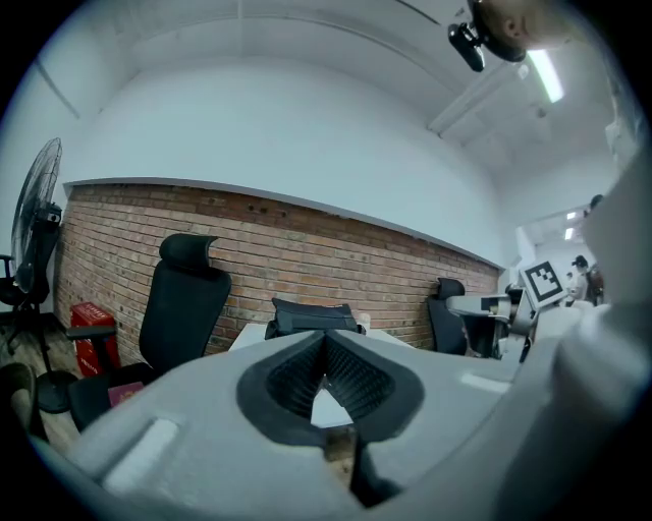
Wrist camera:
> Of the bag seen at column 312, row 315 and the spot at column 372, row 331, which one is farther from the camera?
The spot at column 372, row 331
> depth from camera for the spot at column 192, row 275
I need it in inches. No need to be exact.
Around 21 in
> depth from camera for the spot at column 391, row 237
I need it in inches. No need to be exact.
Around 40 in
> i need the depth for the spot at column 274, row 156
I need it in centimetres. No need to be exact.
Around 71 cm
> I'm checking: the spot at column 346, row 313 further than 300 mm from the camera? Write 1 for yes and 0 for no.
1
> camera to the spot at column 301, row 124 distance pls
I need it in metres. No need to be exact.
Around 0.77 m
